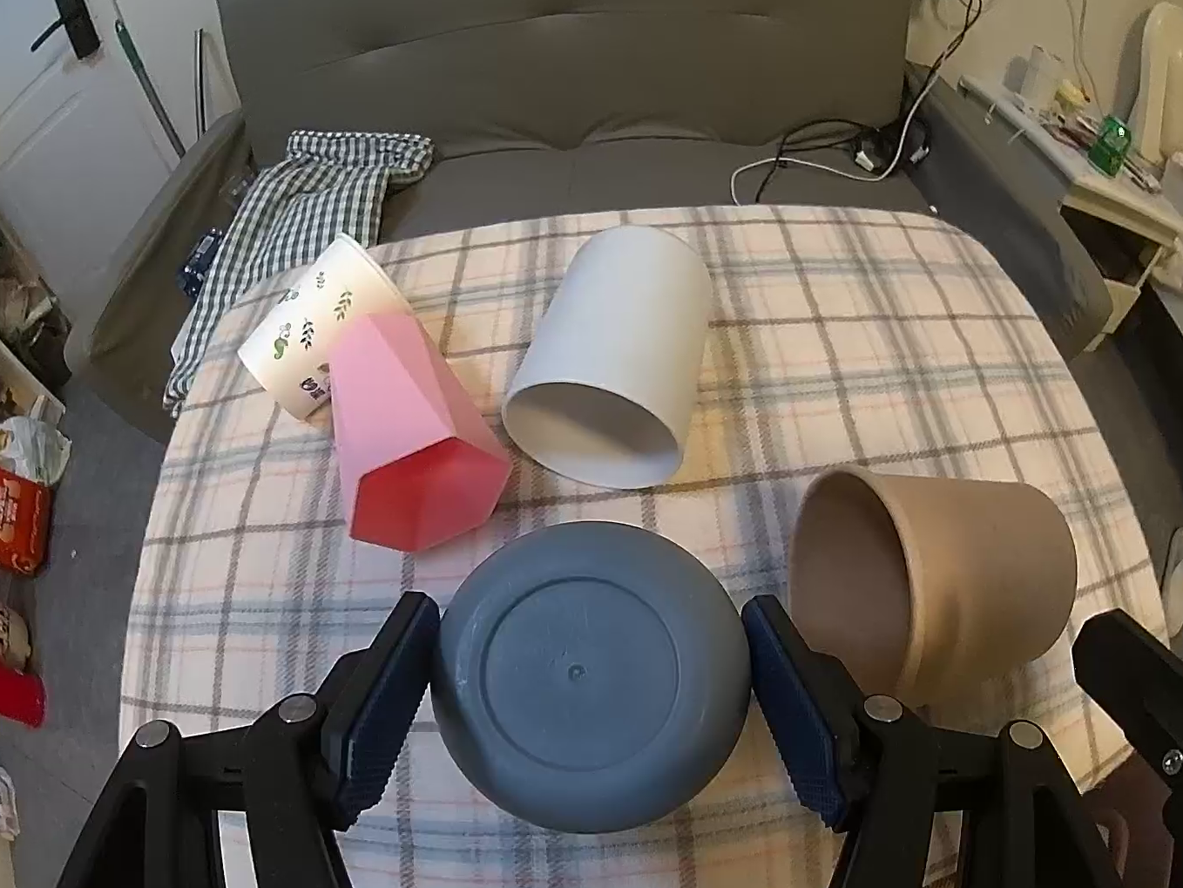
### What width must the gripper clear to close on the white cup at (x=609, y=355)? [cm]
Around 6.4 centimeters across.

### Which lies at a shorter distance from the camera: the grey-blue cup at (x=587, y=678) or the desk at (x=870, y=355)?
Pretty sure it's the grey-blue cup.

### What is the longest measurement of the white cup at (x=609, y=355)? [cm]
Estimated 11.4 centimeters.

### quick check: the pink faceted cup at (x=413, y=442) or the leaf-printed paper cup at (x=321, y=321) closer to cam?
It looks like the pink faceted cup is nearer.

